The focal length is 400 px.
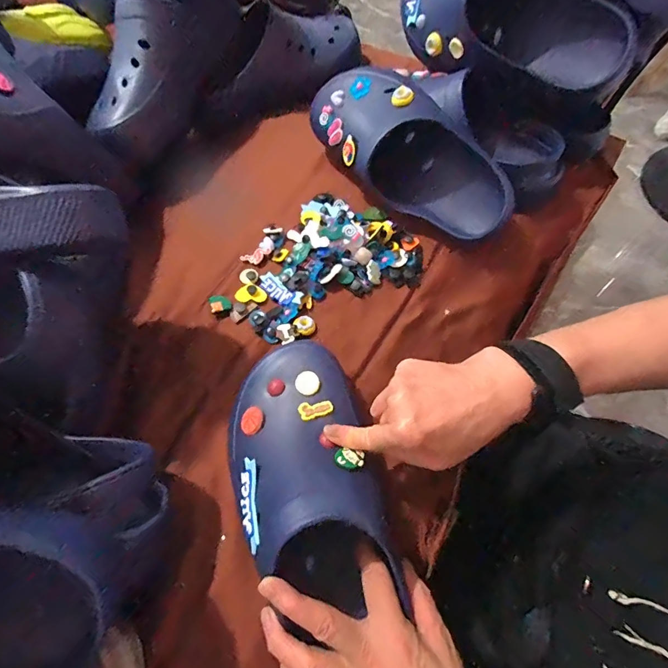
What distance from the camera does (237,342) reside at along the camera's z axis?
17.10 inches

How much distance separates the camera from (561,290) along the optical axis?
1034mm

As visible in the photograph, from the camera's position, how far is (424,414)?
270mm

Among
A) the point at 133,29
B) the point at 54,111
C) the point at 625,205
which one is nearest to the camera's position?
the point at 54,111

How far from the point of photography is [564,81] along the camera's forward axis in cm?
44.7

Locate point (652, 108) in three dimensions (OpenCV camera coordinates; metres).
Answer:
(1.087, -0.770, 1.364)

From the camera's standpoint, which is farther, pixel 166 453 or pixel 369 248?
pixel 369 248

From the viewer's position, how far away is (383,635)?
26.4 centimetres

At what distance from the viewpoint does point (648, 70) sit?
1.320 meters

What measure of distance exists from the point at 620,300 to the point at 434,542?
100.8 cm

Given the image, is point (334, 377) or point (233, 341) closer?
point (334, 377)

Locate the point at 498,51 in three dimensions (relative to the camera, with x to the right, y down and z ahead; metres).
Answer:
(0.190, -0.328, 0.466)

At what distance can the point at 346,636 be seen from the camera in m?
0.261

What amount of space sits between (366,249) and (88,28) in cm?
52.8

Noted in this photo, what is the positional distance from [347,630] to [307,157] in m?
0.588

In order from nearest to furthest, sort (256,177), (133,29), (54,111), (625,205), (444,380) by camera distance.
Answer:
1. (444,380)
2. (54,111)
3. (133,29)
4. (256,177)
5. (625,205)

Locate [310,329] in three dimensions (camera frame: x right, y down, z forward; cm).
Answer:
(-2.5, -0.6, 43.0)

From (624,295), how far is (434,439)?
1.059 metres

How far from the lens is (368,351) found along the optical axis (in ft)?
1.404

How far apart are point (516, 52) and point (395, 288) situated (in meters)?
0.303

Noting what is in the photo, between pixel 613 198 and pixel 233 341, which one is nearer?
pixel 233 341

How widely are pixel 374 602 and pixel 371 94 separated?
0.510 metres

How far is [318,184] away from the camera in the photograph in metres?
0.626
